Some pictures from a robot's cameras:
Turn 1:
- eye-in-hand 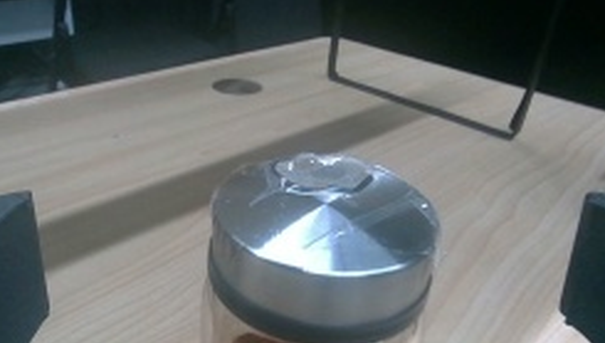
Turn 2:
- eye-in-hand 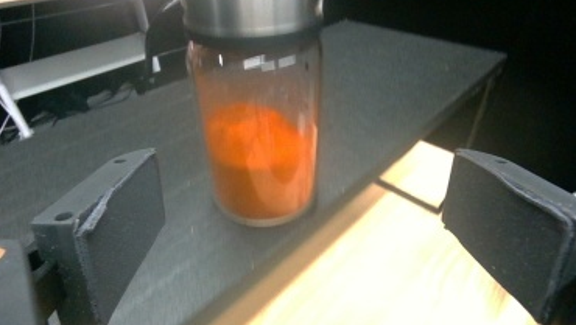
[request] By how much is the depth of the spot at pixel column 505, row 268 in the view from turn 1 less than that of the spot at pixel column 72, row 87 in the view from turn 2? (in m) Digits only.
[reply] 1.659
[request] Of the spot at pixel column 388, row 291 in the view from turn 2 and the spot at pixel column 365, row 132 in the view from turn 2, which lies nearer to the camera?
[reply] spot at pixel column 365, row 132 in the view from turn 2
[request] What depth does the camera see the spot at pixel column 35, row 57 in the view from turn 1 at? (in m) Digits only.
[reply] 2.260
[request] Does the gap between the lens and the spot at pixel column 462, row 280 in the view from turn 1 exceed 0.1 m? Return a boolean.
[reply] True
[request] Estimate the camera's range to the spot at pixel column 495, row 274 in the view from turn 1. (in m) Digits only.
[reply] 0.314
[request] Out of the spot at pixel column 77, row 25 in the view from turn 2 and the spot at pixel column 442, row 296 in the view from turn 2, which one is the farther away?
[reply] spot at pixel column 77, row 25 in the view from turn 2
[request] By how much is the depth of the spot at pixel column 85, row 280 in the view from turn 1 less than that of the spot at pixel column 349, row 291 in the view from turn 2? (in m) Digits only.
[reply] 0.097
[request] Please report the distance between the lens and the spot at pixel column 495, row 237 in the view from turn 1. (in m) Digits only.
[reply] 0.351
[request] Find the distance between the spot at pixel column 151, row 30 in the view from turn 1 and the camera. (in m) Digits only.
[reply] 1.539
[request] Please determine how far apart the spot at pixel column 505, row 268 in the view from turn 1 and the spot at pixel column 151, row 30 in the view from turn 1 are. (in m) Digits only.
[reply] 1.415
